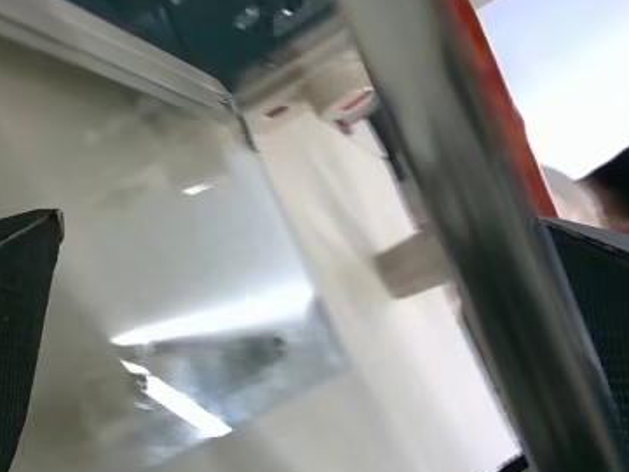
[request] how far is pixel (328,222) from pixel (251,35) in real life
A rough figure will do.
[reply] 14 cm or so.
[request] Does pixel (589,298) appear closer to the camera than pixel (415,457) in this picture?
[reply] yes
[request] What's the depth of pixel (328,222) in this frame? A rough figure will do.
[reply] Maybe 47 cm.
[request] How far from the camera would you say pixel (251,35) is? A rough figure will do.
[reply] Pixel (251,35) sits about 38 cm away.
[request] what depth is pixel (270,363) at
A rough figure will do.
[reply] Roughly 32 cm from the viewpoint.
